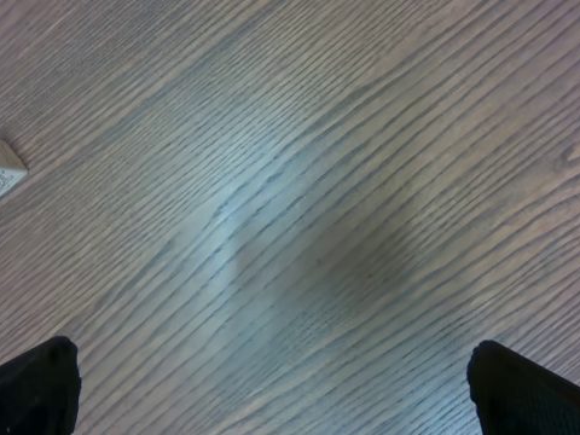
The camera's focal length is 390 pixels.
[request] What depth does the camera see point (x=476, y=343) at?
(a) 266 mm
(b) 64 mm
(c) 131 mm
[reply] a
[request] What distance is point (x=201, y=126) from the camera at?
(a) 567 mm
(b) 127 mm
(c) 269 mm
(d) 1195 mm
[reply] c
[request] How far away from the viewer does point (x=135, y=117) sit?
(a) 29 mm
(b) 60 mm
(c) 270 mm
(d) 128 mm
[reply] c
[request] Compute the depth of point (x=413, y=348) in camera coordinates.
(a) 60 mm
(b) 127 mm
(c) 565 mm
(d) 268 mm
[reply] d
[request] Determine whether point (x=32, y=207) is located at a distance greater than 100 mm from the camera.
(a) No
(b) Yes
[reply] b
